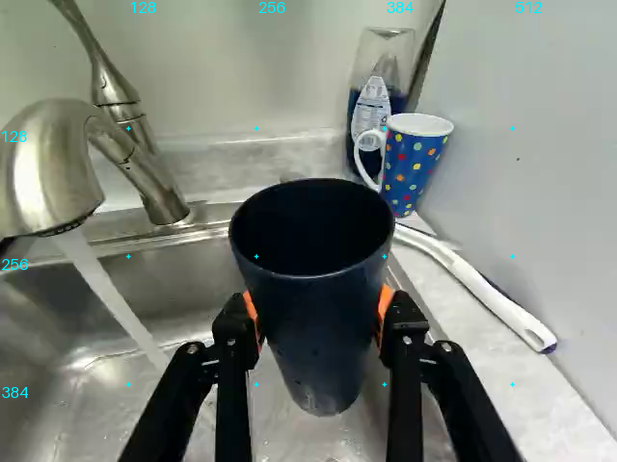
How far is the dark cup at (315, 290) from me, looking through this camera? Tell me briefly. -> About 78 mm.
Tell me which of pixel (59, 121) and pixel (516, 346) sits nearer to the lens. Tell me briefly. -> Should be pixel (59, 121).
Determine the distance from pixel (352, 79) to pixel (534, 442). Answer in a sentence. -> My estimate is 473 mm.
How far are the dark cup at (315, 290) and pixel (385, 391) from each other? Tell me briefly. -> Around 291 mm, point to point.
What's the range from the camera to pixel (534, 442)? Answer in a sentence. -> The depth is 184 mm.
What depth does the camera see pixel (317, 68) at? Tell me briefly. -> Depth: 364 mm.
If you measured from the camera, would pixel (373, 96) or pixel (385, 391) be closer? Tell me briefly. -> Should be pixel (385, 391).
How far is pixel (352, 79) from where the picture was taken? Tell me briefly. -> Around 356 mm.
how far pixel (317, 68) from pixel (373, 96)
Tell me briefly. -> Around 105 mm.
